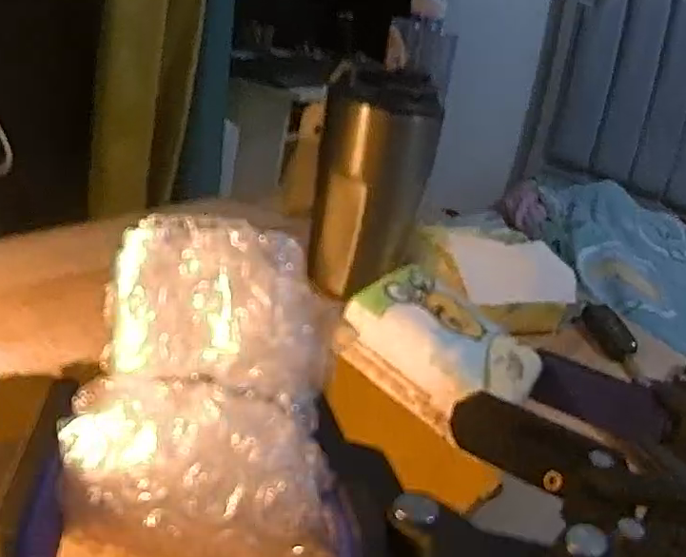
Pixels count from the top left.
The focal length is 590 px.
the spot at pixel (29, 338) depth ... 321mm.
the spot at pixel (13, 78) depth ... 730mm.
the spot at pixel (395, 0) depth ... 1635mm.
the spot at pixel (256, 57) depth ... 1373mm.
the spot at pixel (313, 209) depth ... 436mm.
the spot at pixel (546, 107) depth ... 1943mm.
